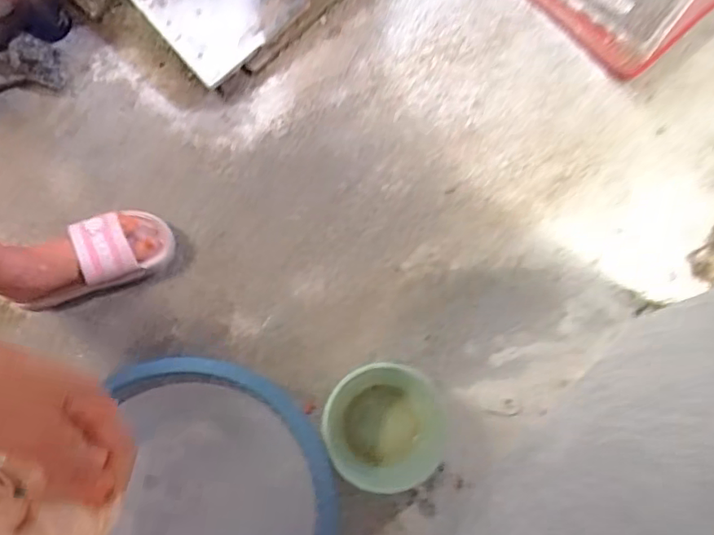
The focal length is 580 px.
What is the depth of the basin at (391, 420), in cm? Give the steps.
Edges: (383, 361), (383, 494)
True size ≈ 17.2 cm
Size in pixels = 494 - 361 = 133 px
Distance = focal length · true size / size in pixels = 580 · 17.2 / 133 = 75.0 cm
